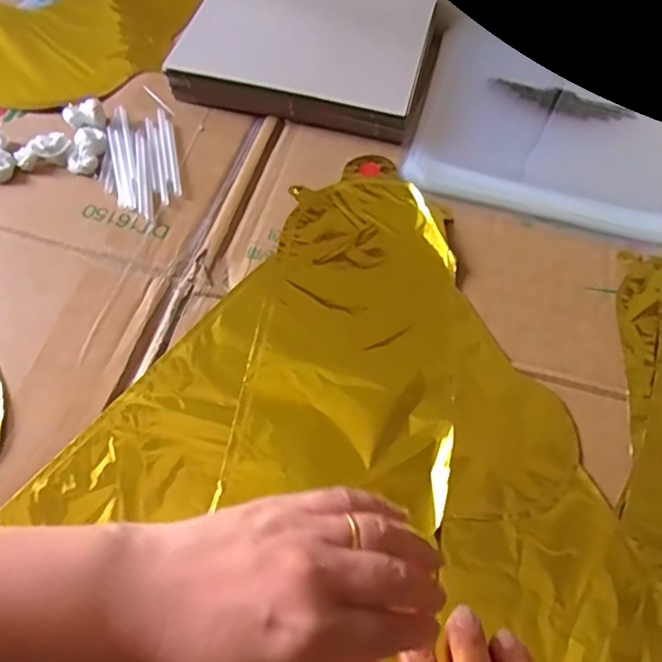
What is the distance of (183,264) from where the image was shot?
415 millimetres

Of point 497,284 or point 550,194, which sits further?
point 550,194

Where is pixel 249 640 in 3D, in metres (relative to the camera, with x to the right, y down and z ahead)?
(-0.030, 0.113, 0.216)

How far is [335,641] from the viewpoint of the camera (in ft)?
0.731

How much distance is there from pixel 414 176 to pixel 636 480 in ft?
0.836

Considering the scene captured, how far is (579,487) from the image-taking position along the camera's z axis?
13.66 inches

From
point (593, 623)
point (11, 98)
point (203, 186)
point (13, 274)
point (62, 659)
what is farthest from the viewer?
point (11, 98)

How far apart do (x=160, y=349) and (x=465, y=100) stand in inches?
13.13

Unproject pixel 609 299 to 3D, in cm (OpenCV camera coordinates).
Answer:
(18.9, -2.1, 42.6)

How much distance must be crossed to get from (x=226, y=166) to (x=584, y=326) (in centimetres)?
28.5

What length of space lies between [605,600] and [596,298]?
199 mm

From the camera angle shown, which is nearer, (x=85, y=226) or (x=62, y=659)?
(x=62, y=659)

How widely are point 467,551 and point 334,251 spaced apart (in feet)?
0.699

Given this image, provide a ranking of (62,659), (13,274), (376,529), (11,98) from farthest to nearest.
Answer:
(11,98), (13,274), (376,529), (62,659)

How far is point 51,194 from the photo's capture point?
17.34 inches

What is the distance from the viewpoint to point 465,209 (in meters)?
0.460

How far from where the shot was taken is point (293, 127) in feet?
1.646

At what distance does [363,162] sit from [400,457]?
0.796 ft

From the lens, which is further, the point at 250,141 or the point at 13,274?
the point at 250,141

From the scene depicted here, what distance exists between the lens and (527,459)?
0.355 meters

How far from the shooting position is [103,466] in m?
0.326

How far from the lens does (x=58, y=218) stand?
42.6 cm

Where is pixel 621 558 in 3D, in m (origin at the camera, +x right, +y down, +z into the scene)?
(0.154, 0.121, 0.326)
